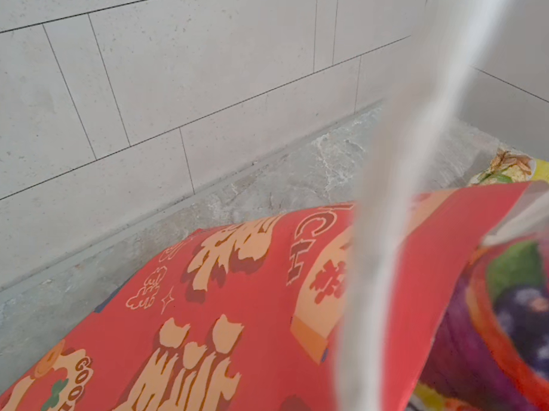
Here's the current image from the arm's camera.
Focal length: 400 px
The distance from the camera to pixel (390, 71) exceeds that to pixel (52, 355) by 44.9 cm.
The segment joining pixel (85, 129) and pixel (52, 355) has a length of 25.0 cm.
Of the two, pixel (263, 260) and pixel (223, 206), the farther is pixel (223, 206).
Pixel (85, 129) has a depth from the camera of 43.7 cm.
